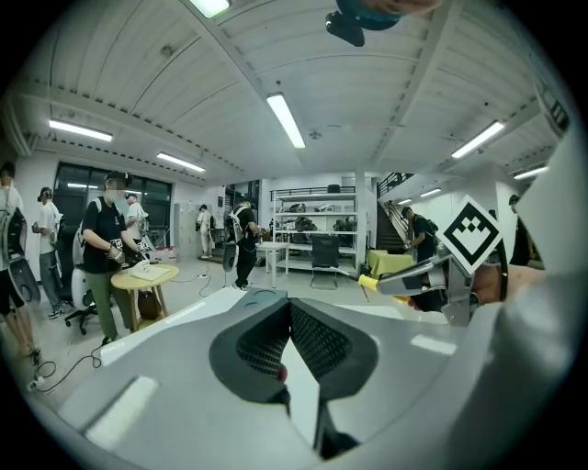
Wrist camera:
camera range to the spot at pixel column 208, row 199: 16.3 feet.
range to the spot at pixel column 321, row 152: 9.9 feet.
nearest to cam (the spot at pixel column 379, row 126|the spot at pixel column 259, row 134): The spot at pixel column 379, row 126.
